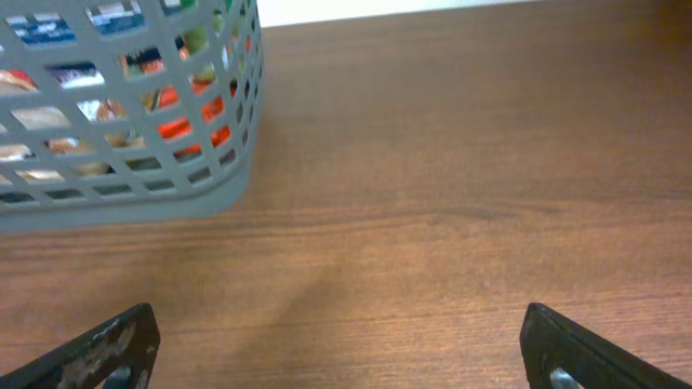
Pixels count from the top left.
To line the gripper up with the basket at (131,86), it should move 4.6 inches left and 1.8 inches up.
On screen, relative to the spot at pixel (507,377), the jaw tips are higher.
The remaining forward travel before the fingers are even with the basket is 4.9 inches.
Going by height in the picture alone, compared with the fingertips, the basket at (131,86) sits higher.
